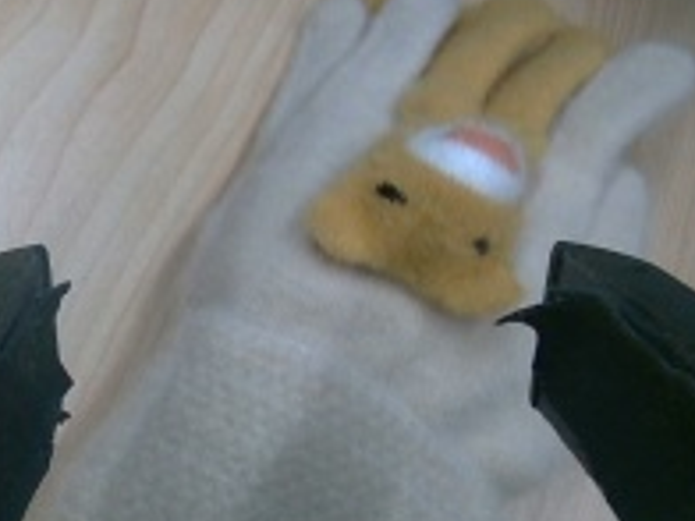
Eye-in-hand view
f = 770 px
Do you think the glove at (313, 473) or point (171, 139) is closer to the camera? the glove at (313, 473)
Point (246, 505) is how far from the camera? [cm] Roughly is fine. 15 centimetres
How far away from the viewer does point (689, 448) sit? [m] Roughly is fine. 0.08 metres
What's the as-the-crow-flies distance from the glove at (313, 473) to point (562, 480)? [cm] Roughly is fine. 7 centimetres
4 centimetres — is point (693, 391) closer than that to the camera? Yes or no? no
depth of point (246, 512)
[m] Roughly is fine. 0.15 metres
